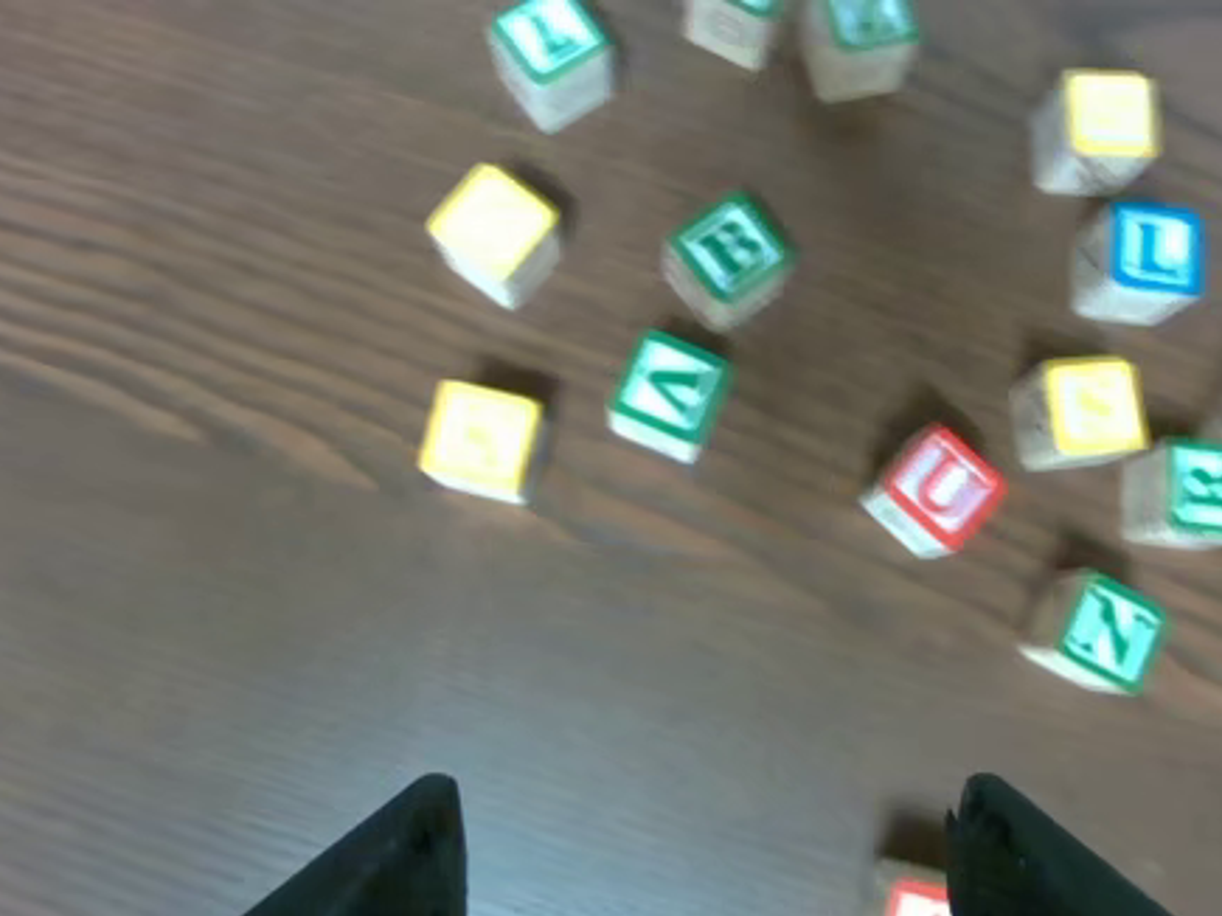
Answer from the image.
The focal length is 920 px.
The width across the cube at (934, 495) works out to 0.035 m.
